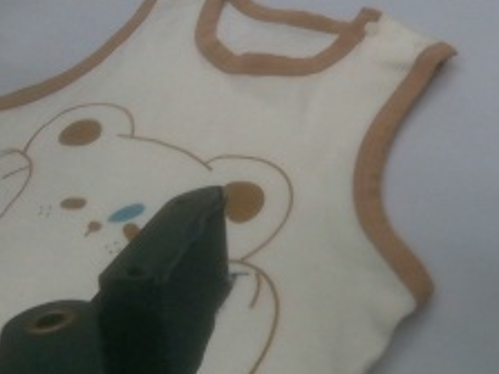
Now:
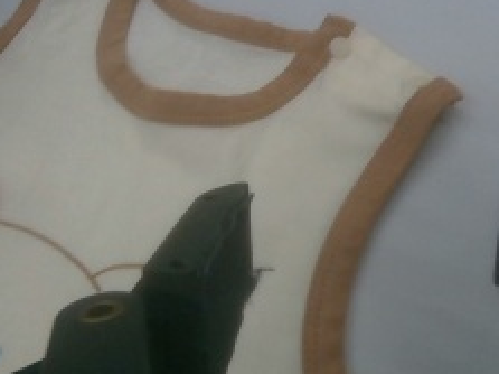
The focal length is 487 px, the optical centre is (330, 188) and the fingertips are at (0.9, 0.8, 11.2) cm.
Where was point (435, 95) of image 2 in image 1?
[437, 51]
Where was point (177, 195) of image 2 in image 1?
[261, 118]
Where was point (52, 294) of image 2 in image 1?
[178, 174]
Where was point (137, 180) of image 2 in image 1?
[232, 109]
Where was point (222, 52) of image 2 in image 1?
[287, 35]
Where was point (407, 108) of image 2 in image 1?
[419, 59]
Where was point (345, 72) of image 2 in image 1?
[376, 42]
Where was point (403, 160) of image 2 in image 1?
[418, 89]
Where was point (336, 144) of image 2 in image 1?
[371, 83]
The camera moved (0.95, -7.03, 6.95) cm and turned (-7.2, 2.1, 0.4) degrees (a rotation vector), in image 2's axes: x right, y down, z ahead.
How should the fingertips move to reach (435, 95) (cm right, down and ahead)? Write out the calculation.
Same point in image 1: (437, 51)
Lens distortion: small
Without the rotation = (437, 51) rotated by (7.2, -2.1, -0.4) degrees = (422, -17)
Disparity in y = -17 - 95 = -112 px
Pixels from centre = -17 - 188 = -205 px
Depth = (focal length * move down - pixels from centre * move ahead) / disparity = (487 * (-7.03) - (-205) * 6.95) / (-112) = (-3423.61 - (-1424.75)) / (-112) = -1998.86 / (-112) = 17.8 cm
Right of the camera = (x - centre x) * depth / focal length = (435 - 330) * 17.8 / 487 = 3.8 cm
Down from the camera = (y - centre y) * depth / focal length = (95 - 188) * 17.8 / 487 = -3.4 cm
Offset = (right, down, depth) - fingertips = (3.8, -3.4, 17.8) - (0.9, 0.8, 11.2) = (2.9, -4.2, 6.6) cm
Between the fingers? no
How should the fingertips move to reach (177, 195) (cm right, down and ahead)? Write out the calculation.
Same point in image 1: (261, 118)
Lens distortion: small
Without the rotation = (261, 118) rotated by (7.2, -2.1, -0.4) degrees = (240, 54)
Disparity in y = 54 - 195 = -141 px
Pixels from centre = 54 - 188 = -134 px
Depth = (focal length * move down - pixels from centre * move ahead) / disparity = (487 * (-7.03) - (-134) * 6.95) / (-141) = (-3423.61 - (-931.3)) / (-141) = -2492.31 / (-141) = 17.7 cm
Right of the camera = (x - centre x) * depth / focal length = (177 - 330) * 17.7 / 487 = -5.6 cm
Down from the camera = (y - centre y) * depth / focal length = (195 - 188) * 17.7 / 487 = 0.3 cm
Offset = (right, down, depth) - fingertips = (-5.6, 0.3, 17.7) - (0.9, 0.8, 11.2) = (-6.5, -0.5, 6.5) cm
Between the fingers? no
